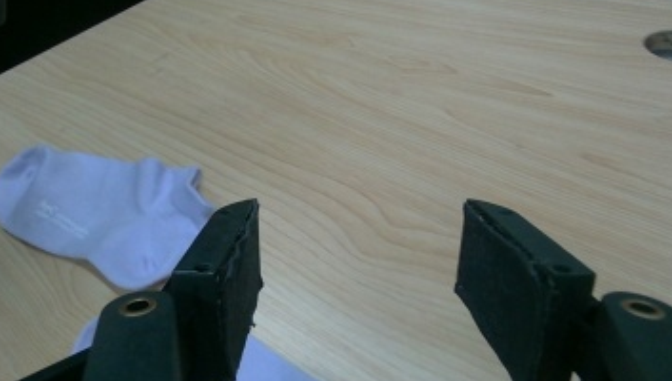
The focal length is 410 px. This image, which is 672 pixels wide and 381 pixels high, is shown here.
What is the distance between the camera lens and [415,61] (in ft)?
1.127

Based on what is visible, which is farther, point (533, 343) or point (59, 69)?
point (59, 69)

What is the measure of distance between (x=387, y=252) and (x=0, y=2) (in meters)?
0.199

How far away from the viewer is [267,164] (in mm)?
277

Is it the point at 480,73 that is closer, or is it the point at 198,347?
the point at 198,347

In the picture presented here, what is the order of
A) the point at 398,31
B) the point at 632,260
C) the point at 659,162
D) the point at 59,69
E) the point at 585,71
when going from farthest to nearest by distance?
the point at 59,69 → the point at 398,31 → the point at 585,71 → the point at 659,162 → the point at 632,260

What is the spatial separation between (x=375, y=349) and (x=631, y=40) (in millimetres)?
317

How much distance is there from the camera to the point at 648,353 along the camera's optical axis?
2.21 inches

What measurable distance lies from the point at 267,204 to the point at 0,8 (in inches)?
5.97

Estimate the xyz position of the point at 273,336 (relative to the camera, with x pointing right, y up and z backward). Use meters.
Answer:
(-0.030, -0.069, -0.193)

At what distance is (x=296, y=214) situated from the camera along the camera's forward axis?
24.4 cm

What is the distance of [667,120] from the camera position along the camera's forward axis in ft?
0.867

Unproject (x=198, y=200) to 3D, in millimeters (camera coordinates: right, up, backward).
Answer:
(-83, -6, -246)

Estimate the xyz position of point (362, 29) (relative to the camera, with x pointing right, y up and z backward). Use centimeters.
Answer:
(2.5, 15.1, -39.4)

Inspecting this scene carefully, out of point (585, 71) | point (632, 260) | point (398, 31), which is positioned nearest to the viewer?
point (632, 260)

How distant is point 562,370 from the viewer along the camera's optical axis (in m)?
0.072

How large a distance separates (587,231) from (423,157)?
0.099 m

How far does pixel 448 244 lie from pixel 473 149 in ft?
0.255

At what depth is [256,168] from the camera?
27.7 cm

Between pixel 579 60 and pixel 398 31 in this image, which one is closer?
pixel 579 60

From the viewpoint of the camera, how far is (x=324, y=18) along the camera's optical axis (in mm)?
420

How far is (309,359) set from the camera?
18.4 cm

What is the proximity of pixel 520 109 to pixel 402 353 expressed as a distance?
0.192m
